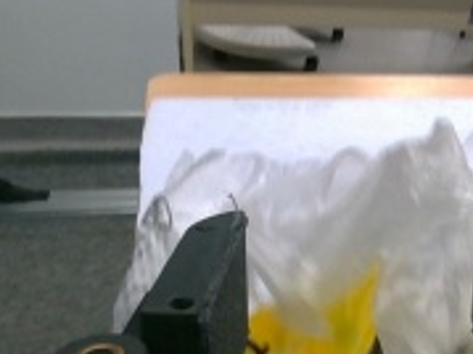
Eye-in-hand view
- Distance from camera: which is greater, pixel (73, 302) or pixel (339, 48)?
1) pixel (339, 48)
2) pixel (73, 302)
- 1) pixel (339, 48)
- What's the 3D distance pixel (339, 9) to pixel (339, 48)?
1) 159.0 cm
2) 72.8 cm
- 2) 72.8 cm
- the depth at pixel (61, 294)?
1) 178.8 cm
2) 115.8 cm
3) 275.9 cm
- 2) 115.8 cm
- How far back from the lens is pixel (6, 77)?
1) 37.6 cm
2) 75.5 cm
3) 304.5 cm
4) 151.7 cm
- 4) 151.7 cm
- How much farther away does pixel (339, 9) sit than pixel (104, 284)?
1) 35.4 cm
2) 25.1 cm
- 1) 35.4 cm
